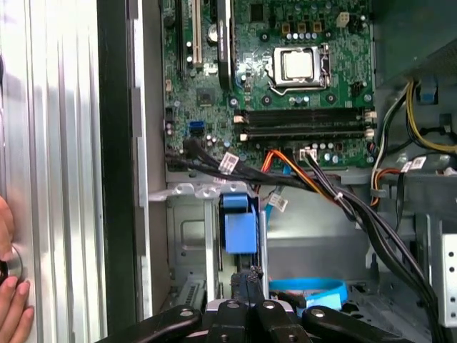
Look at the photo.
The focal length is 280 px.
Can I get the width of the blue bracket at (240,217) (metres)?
0.022 metres.

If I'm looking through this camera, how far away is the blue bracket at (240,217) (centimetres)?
19.0 centimetres.

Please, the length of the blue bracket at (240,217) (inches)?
1.6 inches.

